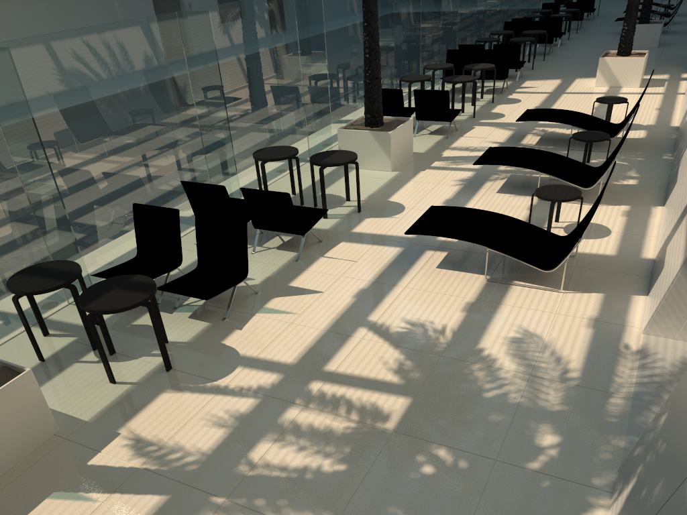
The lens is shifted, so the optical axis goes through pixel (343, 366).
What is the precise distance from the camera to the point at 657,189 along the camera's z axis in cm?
852

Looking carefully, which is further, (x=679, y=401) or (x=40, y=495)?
(x=40, y=495)

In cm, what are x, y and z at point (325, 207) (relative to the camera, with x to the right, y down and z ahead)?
(-25, -226, 833)

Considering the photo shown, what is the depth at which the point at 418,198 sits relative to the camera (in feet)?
29.1

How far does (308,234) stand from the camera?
801 cm

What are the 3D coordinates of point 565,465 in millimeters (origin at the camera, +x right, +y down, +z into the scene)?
(1614, 717, 4245)

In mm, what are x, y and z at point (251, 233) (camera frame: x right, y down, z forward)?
(-1281, -1866, 8185)

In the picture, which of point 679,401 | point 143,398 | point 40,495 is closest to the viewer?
point 679,401

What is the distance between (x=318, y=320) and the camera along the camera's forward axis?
6.12 m

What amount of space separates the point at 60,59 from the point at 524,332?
5491mm

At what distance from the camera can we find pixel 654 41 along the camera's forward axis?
59.4 ft

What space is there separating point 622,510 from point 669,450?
583mm

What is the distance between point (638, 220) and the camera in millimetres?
7674

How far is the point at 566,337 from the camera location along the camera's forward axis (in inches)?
219

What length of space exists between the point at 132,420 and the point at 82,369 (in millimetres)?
1084

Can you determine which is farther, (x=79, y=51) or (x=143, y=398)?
(x=79, y=51)

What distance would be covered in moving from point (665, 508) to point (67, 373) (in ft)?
16.7

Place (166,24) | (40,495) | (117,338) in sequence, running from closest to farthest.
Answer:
1. (40,495)
2. (117,338)
3. (166,24)

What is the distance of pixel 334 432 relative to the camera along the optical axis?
15.4 feet

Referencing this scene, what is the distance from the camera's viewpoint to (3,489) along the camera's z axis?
174 inches

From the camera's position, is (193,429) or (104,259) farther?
(104,259)

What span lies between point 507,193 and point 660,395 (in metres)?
4.89

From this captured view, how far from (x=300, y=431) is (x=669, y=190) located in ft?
22.1
